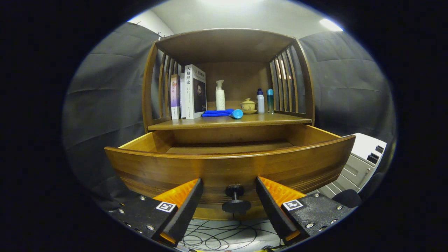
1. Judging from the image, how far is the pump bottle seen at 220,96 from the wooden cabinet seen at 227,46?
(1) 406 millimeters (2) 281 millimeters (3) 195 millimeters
2
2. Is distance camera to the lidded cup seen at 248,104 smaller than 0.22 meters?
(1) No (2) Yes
1
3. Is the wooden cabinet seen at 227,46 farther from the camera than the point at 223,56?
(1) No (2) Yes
1
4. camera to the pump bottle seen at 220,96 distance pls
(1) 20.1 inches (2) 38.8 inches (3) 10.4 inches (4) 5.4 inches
1
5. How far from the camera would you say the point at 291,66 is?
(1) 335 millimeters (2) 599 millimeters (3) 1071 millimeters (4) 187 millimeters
1
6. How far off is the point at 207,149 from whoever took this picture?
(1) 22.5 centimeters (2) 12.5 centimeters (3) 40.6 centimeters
3
